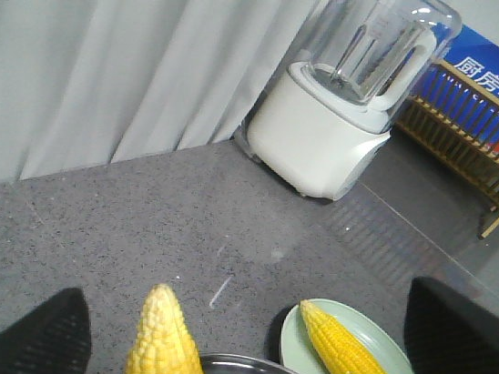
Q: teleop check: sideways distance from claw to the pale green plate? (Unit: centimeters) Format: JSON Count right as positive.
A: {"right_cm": 6.2}
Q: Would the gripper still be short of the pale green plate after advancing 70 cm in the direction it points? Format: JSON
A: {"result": false}
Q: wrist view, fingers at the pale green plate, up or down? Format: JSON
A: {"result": "down"}
